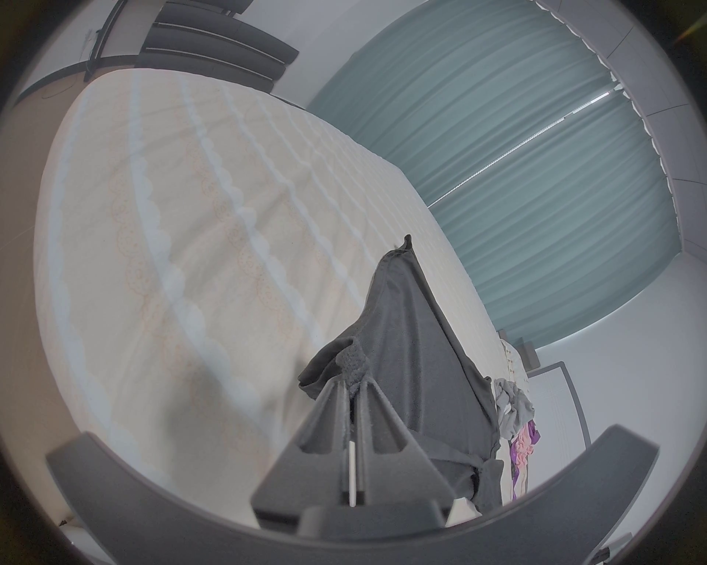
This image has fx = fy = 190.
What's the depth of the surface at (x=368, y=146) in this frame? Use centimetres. That's 150.4 cm.
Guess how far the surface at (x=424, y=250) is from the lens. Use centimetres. The camera is 53.6 cm from the surface at (x=424, y=250).
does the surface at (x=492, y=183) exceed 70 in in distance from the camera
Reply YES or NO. NO
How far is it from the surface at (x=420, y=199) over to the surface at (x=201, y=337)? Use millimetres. The distance is about 1253 mm.
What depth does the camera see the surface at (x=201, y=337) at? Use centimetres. Its depth is about 9.6 cm.
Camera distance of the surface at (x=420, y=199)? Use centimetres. 109.5 cm or so.
